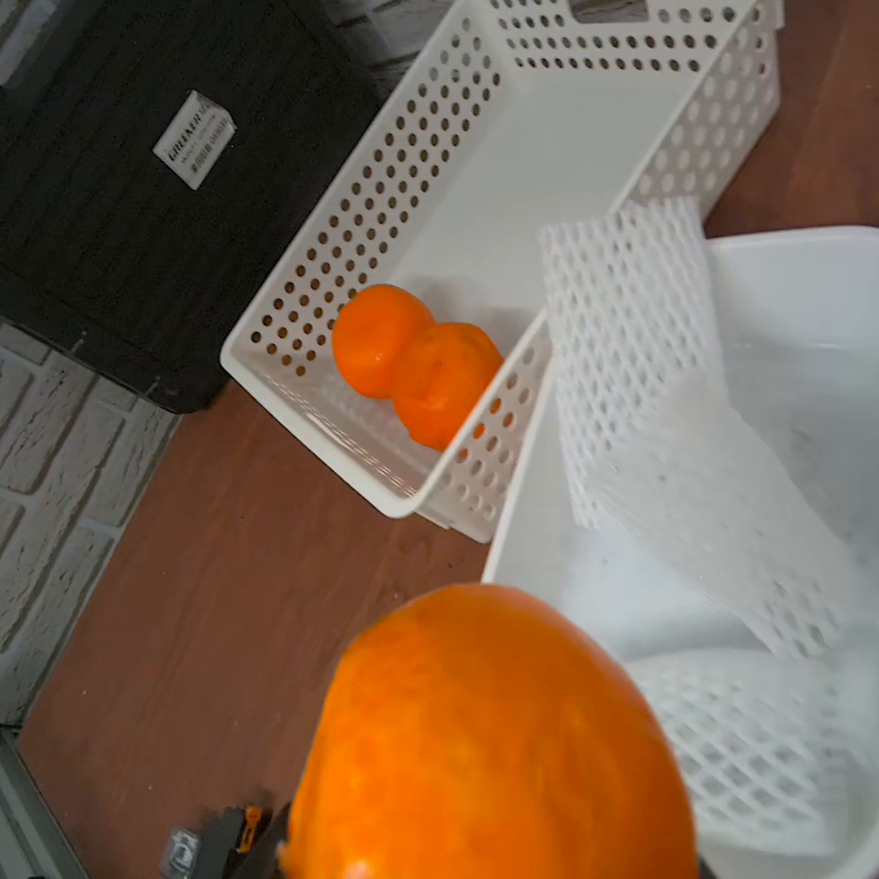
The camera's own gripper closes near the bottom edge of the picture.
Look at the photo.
the orange at x=381, y=318 forward separation from the jaw tips along the gripper's axis = 34.8 cm
hand lateral shift for the orange at x=381, y=318 = left by 6.6 cm
fingers-to-orange at x=381, y=318 vertical offset, gripper frame = up by 0.3 cm
